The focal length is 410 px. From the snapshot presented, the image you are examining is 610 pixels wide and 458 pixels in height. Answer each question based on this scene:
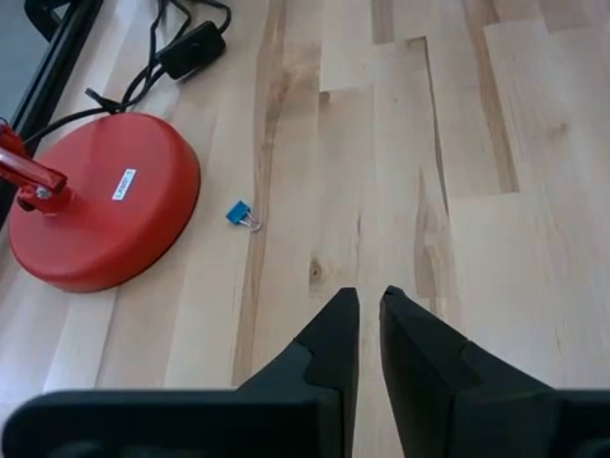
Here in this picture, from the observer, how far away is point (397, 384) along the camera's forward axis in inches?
3.26

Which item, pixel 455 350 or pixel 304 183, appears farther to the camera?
pixel 304 183

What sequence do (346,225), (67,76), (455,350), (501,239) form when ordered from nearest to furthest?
(455,350) < (501,239) < (346,225) < (67,76)

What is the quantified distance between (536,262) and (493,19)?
0.207 metres

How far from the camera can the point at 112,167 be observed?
312 millimetres

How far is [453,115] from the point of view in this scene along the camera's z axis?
28.3 centimetres

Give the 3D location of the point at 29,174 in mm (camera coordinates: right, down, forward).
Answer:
(-168, -33, 261)

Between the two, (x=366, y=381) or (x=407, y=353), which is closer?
(x=407, y=353)

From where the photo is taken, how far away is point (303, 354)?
69mm

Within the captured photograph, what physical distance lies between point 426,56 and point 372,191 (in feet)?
0.417

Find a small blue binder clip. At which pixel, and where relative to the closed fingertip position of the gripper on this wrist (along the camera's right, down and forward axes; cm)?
(242, 218), offset (-6.0, -2.8, 18.0)

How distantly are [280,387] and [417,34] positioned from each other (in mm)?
339

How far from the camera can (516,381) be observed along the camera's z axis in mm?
58

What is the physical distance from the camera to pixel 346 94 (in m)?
0.320

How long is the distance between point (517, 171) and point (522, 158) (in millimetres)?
10

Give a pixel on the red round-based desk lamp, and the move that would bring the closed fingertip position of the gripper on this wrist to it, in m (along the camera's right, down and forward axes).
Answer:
(99, 197), offset (-0.162, -0.042, 0.192)

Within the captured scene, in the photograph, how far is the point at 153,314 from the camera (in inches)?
10.85

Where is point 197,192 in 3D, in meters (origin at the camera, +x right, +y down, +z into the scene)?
(-0.079, -0.027, 0.312)

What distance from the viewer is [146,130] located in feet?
1.060
